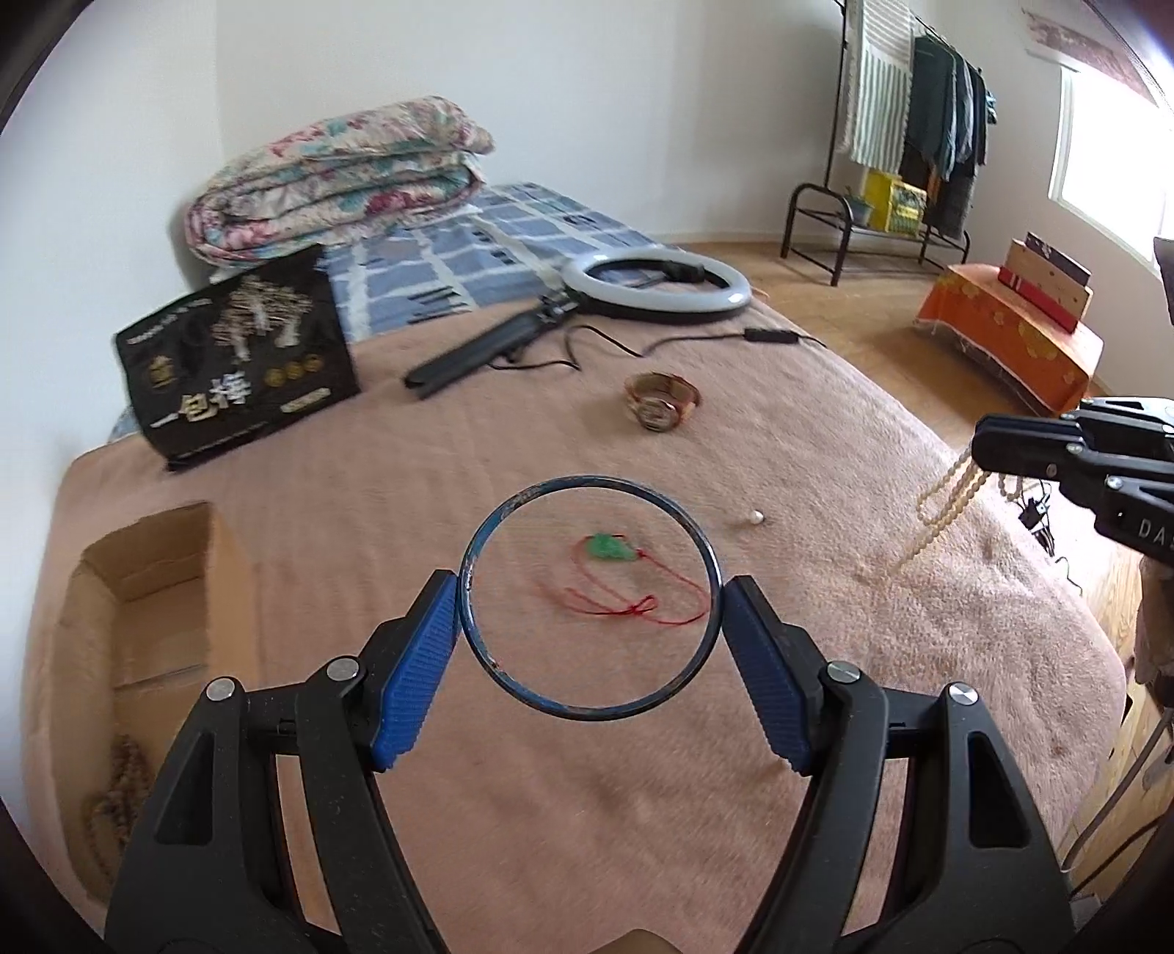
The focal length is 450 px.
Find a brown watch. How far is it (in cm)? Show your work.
Position in the image: (662, 402)
Edges: (627, 402), (701, 402)
Span in pixels = 701 − 627 = 74 px
Actual span ≈ 6.3 cm
Distance from the camera = focal length × actual span / span in pixels = 450 × 6.3 / 74 = 38.3 cm
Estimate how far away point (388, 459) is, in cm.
32.8
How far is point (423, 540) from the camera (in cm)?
27.4
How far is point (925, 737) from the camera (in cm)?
5.5
